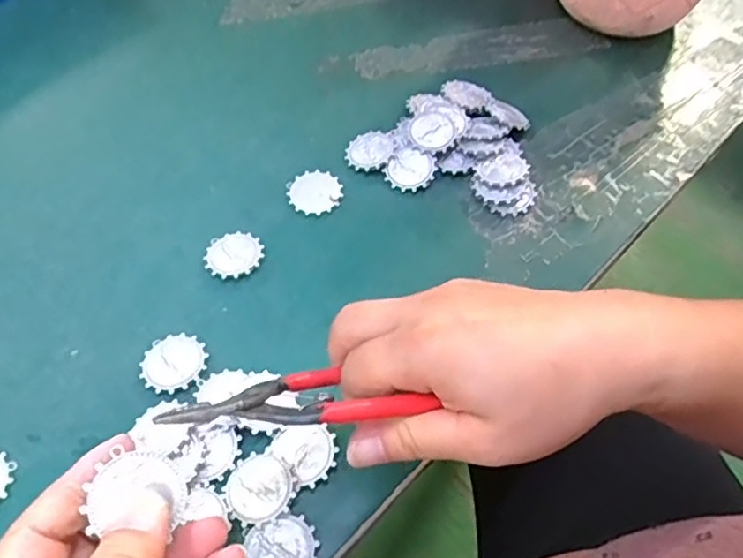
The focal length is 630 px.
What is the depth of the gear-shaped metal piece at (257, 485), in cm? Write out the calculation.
Endpoints: (257, 454), (256, 525)
Physical span ≈ 3.3 cm
Span in pixels = sqrt((257 - 256)^2 + (525 - 454)^2) = 71 px
Depth = focal length * physical span / span in pixels = 630 * 3.3 / 71 = 29.3 cm
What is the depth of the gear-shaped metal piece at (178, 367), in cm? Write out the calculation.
Endpoints: (139, 364), (206, 364)
Physical span ≈ 3.5 cm
Span in pixels = 206 - 139 = 67 px
Depth = focal length * physical span / span in pixels = 630 * 3.5 / 67 = 32.9 cm
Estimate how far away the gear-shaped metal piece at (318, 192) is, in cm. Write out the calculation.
Endpoints: (286, 194), (343, 194)
Physical span ≈ 3.7 cm
Span in pixels = 343 - 286 = 57 px
Depth = focal length * physical span / span in pixels = 630 * 3.7 / 57 = 40.9 cm
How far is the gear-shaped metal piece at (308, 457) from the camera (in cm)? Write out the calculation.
Endpoints: (267, 447), (338, 447)
Physical span ≈ 3.4 cm
Span in pixels = 338 - 267 = 71 px
Depth = focal length * physical span / span in pixels = 630 * 3.4 / 71 = 30.2 cm
